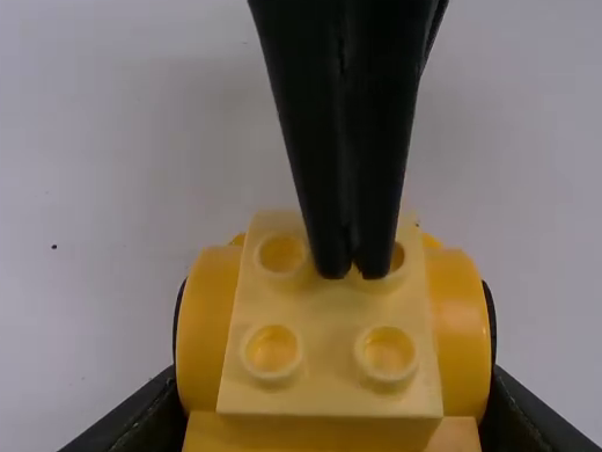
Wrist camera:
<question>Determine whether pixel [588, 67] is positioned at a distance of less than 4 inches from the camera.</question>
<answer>No</answer>
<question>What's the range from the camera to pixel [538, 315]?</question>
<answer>4.2 inches</answer>
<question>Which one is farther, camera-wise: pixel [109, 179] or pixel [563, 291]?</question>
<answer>Pixel [109, 179]</answer>
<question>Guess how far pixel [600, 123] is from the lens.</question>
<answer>5.6 inches</answer>
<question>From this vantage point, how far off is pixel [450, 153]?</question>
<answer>5.5 inches</answer>
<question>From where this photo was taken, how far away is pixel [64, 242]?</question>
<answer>5.0 inches</answer>
